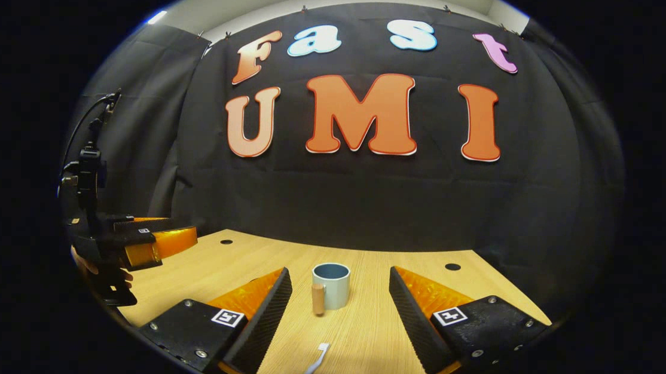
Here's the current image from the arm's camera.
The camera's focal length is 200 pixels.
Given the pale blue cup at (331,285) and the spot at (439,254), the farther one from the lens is the spot at (439,254).
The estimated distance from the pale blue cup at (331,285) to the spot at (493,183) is 24 inches.
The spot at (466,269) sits 16 inches from the camera.
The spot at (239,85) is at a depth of 27 inches.
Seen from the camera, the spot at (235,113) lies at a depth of 28 inches.
